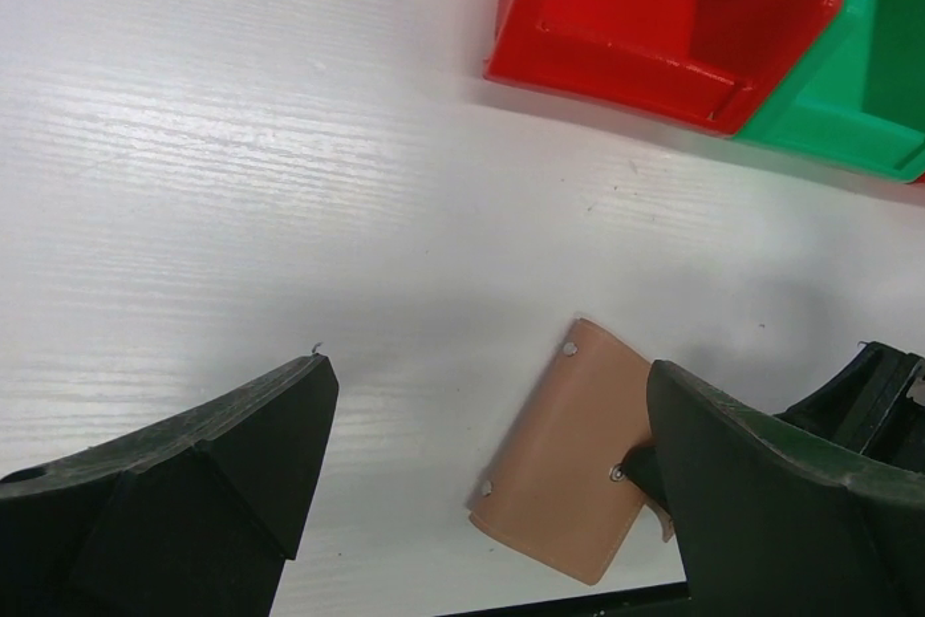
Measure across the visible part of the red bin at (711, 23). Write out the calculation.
Actual size ~ 12.3 cm
Edge pixels: (491, 57), (799, 57)
Size in the image = 799 - 491 = 308 px
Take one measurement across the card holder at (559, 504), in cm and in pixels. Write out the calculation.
Actual size ~ 10.5 cm
Edge pixels: (530, 555), (639, 355)
Size in the image = sqrt((639 - 530)**2 + (555 - 355)**2) = 228 px
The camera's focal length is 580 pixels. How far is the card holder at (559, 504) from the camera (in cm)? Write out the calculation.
Distance from the camera = focal length * actual size / size in the image = 580 * 10.5 / 228 = 26.7 cm
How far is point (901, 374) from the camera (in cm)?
19.6
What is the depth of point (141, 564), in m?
0.073
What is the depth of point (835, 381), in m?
0.213
